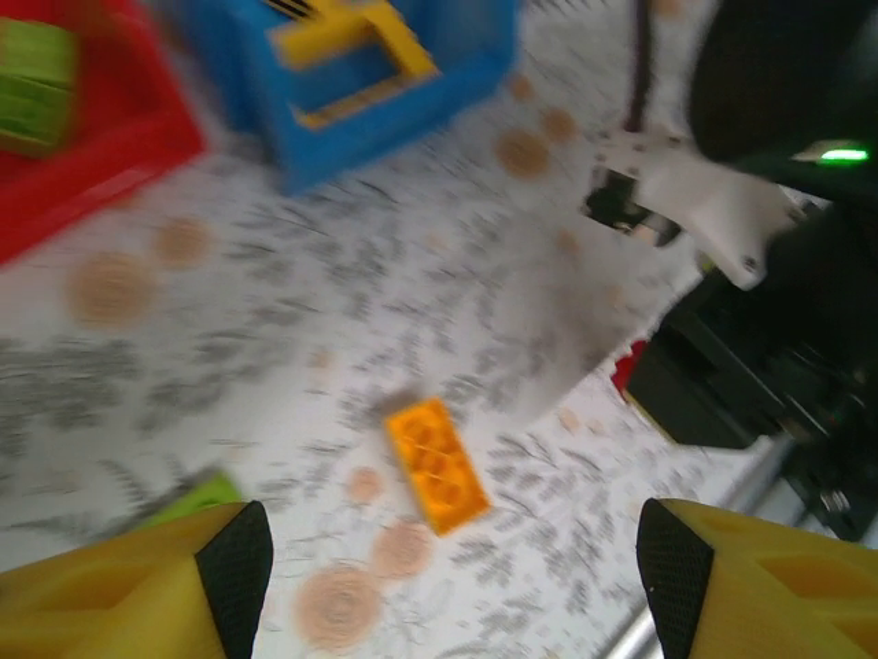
Operator: Moving the orange lego @ (435, 464) horizontally to reach the green lego @ (217, 492): right or left?
Robot: left
Operator: Quick check: if the gripper pushes 3 inches straight ahead, do the fingertips go beyond the orange lego @ (435, 464)?
Robot: No.
